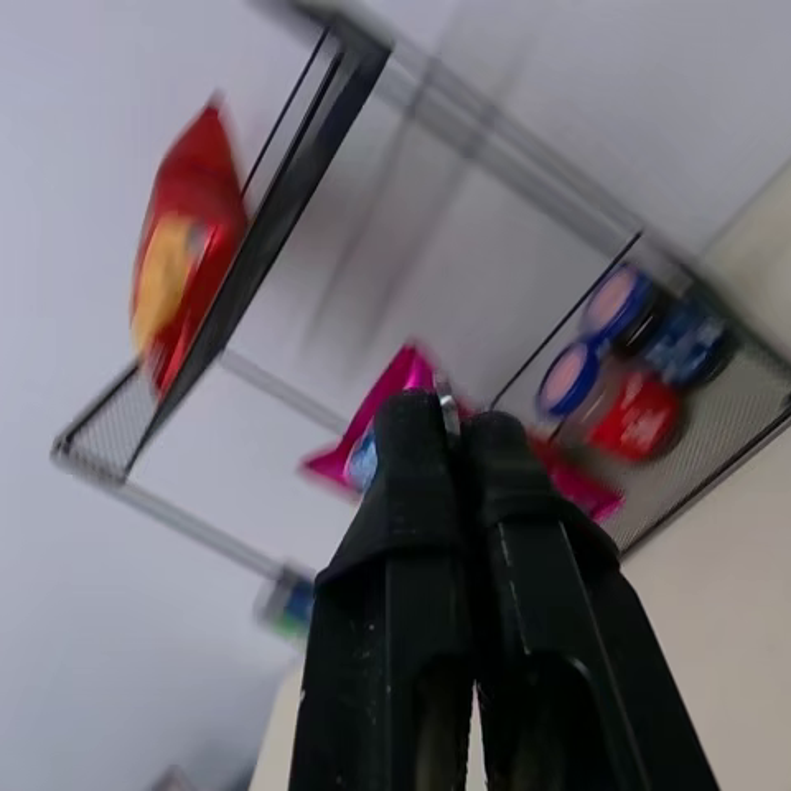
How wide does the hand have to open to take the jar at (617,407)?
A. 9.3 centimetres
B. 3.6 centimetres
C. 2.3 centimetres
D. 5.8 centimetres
D
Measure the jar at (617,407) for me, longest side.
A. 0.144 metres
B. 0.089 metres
B
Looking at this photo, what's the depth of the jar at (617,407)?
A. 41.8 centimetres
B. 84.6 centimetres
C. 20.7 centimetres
A
